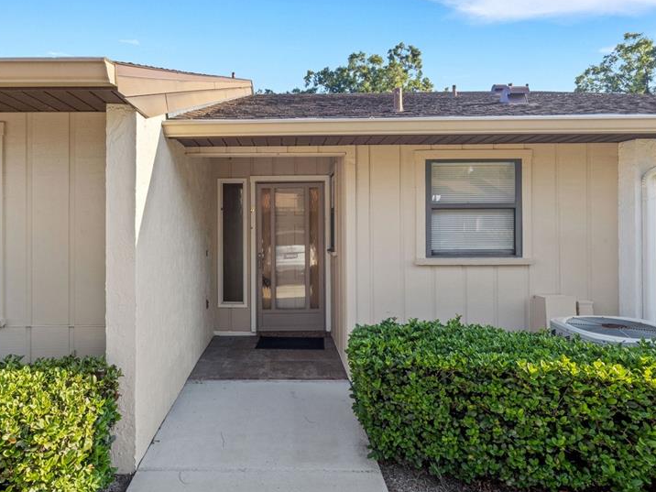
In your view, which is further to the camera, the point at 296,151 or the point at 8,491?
the point at 296,151

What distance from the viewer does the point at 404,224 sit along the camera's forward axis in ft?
14.9

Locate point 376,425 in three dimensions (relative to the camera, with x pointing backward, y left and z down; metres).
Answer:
(-3.18, -0.31, 1.24)

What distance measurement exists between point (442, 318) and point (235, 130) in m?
2.79

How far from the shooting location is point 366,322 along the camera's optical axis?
4593mm

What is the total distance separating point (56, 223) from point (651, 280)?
547 centimetres

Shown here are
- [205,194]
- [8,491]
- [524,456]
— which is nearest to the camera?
[8,491]

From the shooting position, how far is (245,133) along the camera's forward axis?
12.6 feet

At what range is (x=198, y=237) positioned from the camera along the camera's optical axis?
17.5 feet

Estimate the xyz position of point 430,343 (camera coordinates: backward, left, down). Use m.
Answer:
(-3.29, -0.71, 0.69)

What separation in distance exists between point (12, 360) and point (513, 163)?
4754 mm

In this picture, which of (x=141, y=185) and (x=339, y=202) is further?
(x=339, y=202)

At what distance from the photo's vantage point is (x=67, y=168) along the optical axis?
3.28 meters

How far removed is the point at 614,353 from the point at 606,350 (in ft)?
0.18

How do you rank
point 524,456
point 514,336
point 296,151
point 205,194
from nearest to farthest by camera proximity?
point 524,456 < point 514,336 < point 296,151 < point 205,194

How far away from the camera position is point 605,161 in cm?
469

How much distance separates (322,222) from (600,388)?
14.6ft

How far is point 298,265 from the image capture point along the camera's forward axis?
686 centimetres

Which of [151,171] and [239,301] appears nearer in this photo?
[151,171]

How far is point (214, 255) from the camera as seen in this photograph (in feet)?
21.2

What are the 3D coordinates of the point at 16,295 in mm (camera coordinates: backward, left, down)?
(-3317, 2535, 404)

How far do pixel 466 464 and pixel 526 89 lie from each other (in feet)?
14.1

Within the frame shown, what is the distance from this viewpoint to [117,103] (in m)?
2.85
